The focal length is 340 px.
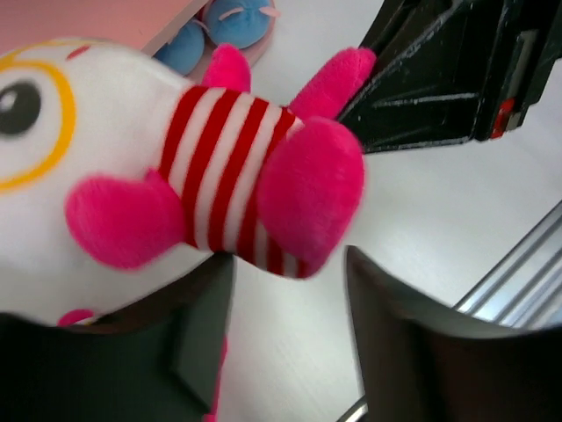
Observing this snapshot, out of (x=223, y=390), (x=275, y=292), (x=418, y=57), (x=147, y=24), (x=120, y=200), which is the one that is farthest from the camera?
(x=275, y=292)

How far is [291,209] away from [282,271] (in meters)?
0.03

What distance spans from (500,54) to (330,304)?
0.428 feet

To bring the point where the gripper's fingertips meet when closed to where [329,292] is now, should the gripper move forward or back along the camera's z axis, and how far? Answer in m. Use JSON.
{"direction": "back", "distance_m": 0.052}

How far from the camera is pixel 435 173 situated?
0.48 m

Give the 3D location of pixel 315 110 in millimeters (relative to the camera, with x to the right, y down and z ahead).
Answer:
(13, -44, 149)

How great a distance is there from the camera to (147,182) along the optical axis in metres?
0.12

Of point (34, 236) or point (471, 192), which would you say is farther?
point (471, 192)

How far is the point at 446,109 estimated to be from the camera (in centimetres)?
16.9

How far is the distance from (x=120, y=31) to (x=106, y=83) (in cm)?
17.9

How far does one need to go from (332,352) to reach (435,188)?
0.44 m

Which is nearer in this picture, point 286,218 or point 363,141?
point 286,218

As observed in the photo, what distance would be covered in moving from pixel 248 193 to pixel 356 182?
3.7 cm

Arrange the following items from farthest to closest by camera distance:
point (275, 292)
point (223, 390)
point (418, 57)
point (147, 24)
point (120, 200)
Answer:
point (275, 292) → point (147, 24) → point (418, 57) → point (120, 200) → point (223, 390)

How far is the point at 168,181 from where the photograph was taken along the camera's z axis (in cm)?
12.0

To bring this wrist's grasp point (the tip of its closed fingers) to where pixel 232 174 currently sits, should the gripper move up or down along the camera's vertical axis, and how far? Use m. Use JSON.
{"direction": "up", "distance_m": 0.032}

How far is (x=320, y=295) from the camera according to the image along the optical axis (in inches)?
16.50

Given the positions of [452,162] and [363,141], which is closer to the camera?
[363,141]

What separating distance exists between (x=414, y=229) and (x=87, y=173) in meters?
0.42

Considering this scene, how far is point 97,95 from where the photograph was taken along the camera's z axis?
11.9cm

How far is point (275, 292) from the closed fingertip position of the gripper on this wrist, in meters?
0.28

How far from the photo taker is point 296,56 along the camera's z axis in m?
0.50

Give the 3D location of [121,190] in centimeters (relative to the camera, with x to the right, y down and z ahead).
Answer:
(-5.1, -0.7, 10.7)

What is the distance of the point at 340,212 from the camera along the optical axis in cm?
10.7

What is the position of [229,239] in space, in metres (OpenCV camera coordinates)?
(-0.020, 0.010, 0.125)

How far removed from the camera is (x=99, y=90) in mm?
120

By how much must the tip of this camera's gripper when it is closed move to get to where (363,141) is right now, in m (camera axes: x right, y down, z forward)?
(0.037, -0.053, 0.017)
